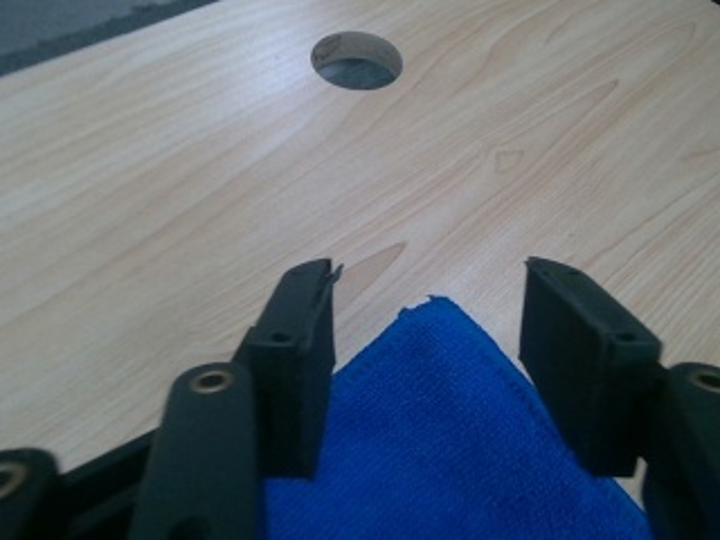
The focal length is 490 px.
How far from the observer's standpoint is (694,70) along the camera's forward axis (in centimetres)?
28.4

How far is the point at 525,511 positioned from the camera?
15.0cm

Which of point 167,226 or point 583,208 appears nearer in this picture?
point 167,226

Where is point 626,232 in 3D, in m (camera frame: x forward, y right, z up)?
(0.216, 0.121, 0.017)

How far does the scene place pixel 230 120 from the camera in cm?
23.3

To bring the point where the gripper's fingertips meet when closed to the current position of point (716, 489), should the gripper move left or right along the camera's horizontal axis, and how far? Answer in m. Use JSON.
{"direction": "right", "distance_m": 0.024}

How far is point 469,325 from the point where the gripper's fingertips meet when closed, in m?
0.069

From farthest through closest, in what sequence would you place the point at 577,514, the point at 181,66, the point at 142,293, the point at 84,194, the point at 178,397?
the point at 181,66 > the point at 84,194 > the point at 142,293 > the point at 577,514 > the point at 178,397

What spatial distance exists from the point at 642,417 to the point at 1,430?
0.179 meters

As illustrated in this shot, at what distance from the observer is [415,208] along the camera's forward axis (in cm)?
21.4

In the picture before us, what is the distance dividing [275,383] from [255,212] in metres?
0.143

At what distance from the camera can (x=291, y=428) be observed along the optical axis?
7.4 centimetres

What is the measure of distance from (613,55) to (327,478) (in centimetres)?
28.6

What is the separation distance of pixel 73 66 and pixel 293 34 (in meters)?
0.112

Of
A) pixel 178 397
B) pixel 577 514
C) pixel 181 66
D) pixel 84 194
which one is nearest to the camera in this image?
pixel 178 397

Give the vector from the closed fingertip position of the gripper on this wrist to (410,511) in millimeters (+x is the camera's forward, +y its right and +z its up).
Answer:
(37, 2, -68)

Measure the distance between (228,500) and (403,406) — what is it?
0.117m

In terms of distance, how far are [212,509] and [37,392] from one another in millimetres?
147

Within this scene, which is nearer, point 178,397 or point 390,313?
point 178,397

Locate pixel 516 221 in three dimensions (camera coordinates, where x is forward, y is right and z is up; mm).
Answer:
(215, 70, 22)

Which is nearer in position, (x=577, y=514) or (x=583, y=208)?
(x=577, y=514)

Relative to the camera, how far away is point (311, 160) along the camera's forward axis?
0.734 ft

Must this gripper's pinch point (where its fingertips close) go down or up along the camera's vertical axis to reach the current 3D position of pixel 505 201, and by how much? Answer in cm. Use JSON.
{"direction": "up", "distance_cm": 3.9}

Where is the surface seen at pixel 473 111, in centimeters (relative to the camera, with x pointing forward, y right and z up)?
(24.9, 5.9, 8.2)

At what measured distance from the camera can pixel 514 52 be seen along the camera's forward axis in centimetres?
27.8

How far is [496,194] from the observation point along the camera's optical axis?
222 mm

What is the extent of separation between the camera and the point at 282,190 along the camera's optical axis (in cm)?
21.4
